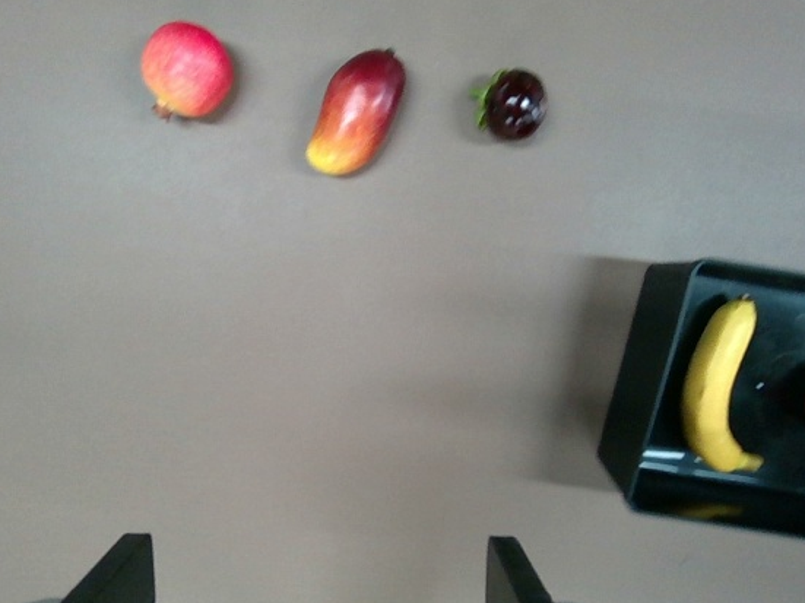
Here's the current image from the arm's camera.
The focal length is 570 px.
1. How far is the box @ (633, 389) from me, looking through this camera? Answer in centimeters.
56.1 cm.
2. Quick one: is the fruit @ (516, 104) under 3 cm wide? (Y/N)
N
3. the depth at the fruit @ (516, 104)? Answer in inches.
Looks like 19.8 in.
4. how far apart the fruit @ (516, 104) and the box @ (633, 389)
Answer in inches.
Estimated: 11.7 in.
